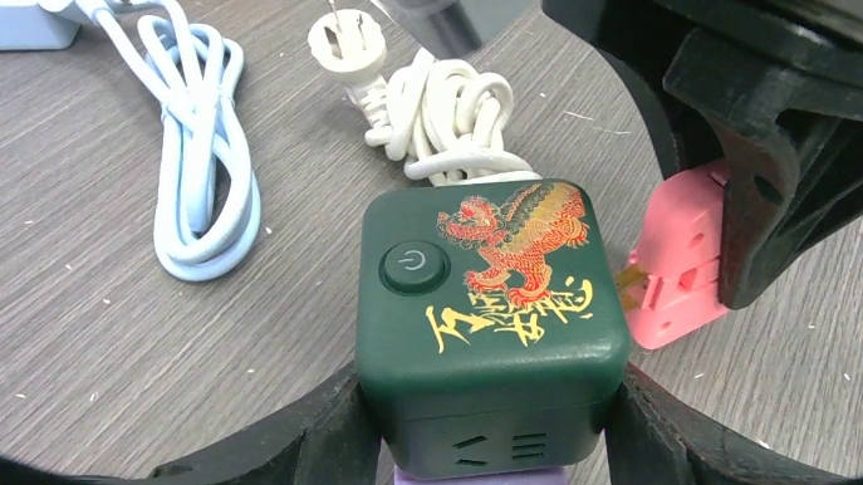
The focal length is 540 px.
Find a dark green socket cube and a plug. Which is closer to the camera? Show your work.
Dark green socket cube: at (493, 344), depth ~ 10.6 cm
Plug: at (344, 38), depth ~ 24.1 cm
Comparison: 10.6 < 24.1
Closer to the camera: dark green socket cube
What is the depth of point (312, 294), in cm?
22.1
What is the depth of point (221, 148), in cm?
22.4
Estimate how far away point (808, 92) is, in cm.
8.9
